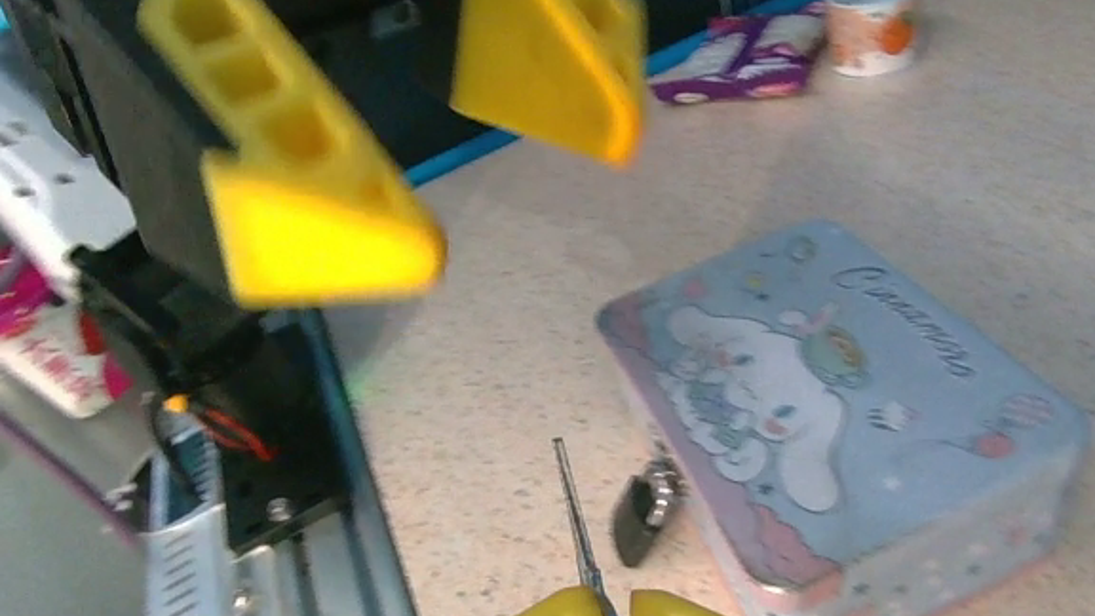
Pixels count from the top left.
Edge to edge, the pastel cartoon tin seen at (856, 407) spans 13.2 centimeters.
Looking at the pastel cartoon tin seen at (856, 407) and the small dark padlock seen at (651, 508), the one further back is the small dark padlock.
